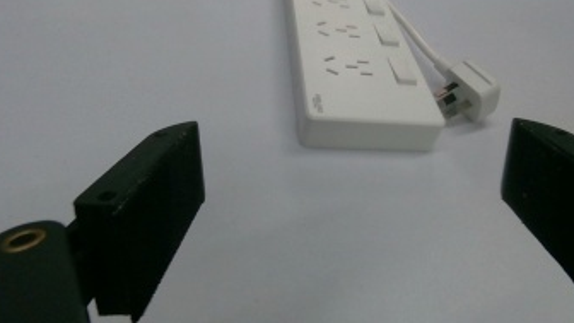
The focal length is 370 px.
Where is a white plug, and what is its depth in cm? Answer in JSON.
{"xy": [467, 96], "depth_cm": 25.1}
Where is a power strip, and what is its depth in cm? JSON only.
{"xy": [366, 106], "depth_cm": 22.0}
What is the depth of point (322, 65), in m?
0.241
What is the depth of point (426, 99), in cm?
23.7
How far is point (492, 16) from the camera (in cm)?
40.7
